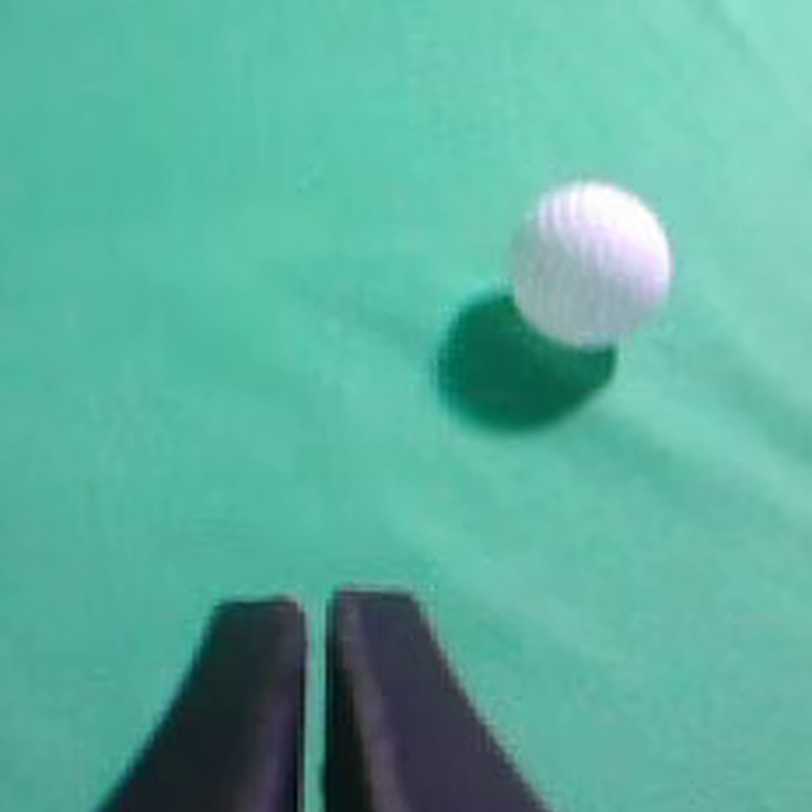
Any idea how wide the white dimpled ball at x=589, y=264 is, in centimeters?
4.0 centimetres

